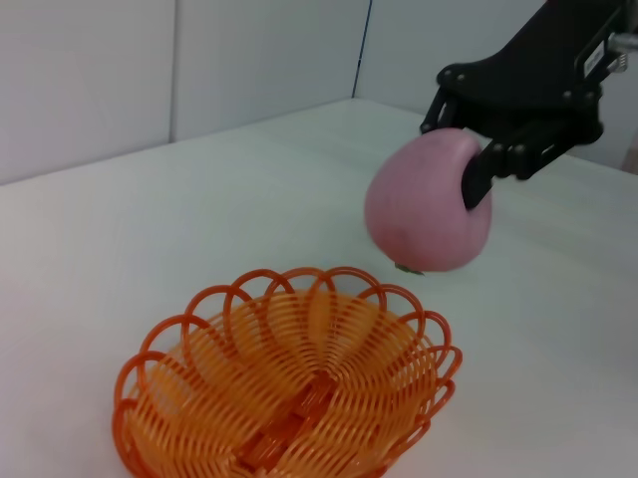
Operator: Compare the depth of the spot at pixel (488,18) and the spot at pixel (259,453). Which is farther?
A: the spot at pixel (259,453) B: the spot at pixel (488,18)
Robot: B
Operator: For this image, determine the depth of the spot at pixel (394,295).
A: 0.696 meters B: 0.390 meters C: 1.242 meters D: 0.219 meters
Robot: B
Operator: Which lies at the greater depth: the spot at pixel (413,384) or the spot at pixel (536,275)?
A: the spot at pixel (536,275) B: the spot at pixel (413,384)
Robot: A
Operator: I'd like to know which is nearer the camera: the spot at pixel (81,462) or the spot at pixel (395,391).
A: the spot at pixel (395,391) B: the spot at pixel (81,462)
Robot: B
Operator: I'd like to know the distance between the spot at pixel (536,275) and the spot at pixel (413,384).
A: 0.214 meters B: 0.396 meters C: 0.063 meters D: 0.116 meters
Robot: A
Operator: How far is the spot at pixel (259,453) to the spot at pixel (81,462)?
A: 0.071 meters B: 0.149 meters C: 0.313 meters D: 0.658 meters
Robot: A
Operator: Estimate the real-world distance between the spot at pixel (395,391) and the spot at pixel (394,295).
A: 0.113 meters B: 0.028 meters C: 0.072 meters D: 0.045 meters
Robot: A
